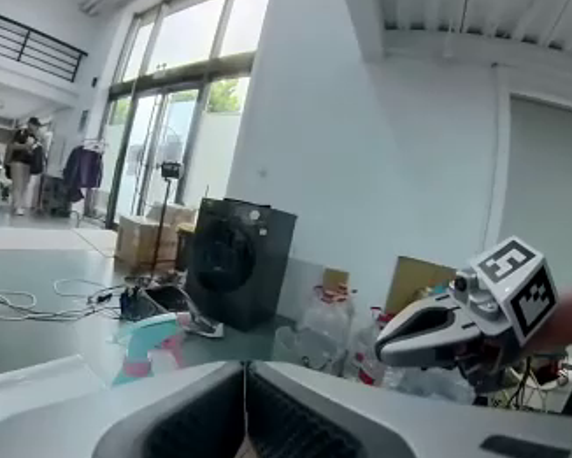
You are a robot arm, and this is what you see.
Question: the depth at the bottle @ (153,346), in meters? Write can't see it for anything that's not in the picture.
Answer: 0.26

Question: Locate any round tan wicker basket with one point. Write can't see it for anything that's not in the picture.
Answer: can't see it

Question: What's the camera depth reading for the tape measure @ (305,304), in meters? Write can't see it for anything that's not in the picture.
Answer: can't see it

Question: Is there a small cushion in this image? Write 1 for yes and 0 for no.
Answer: 0

